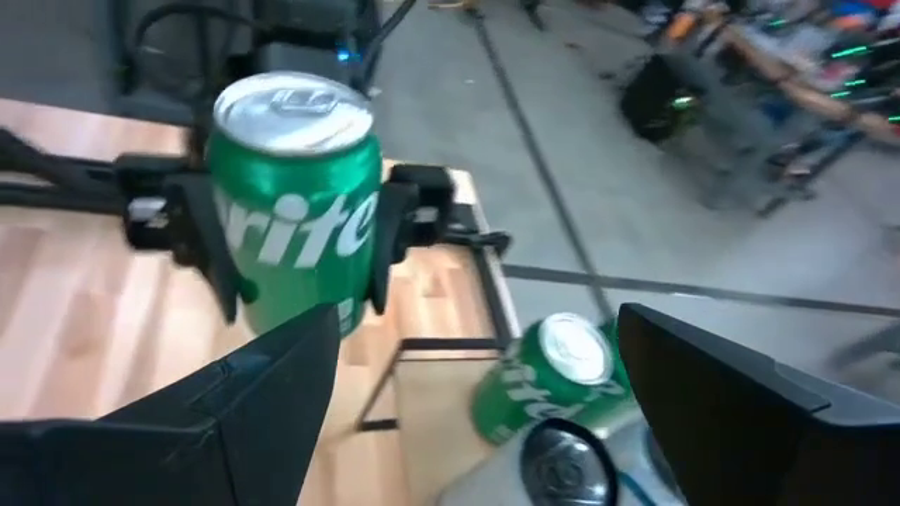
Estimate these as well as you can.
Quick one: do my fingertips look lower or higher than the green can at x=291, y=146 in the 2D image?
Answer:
lower
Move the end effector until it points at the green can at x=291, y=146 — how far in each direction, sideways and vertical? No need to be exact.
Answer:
left: 6 cm, up: 3 cm
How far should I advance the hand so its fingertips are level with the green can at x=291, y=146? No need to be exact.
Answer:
6 cm
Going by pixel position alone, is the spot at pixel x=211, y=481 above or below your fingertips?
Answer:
below
